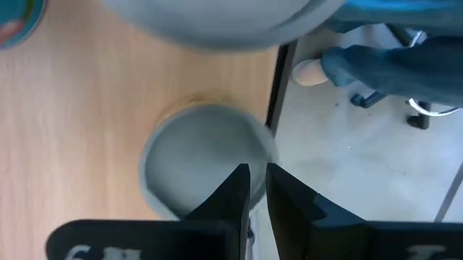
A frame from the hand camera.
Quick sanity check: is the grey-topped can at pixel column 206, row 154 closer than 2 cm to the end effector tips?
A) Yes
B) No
B
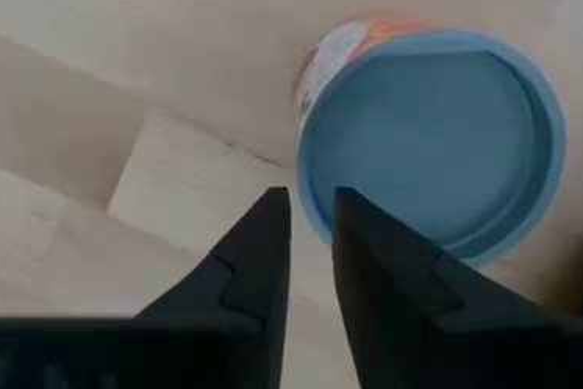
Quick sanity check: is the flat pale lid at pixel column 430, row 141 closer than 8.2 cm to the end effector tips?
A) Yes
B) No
A
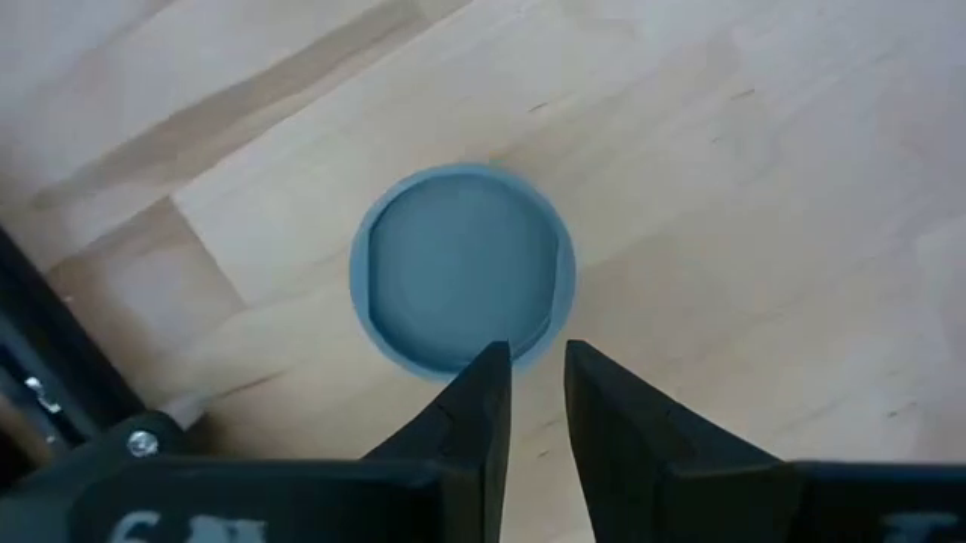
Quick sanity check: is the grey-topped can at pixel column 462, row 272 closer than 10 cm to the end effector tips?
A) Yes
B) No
A
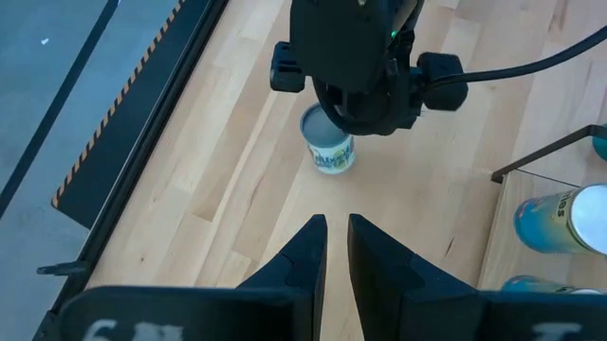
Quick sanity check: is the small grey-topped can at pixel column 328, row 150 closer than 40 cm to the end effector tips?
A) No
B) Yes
B
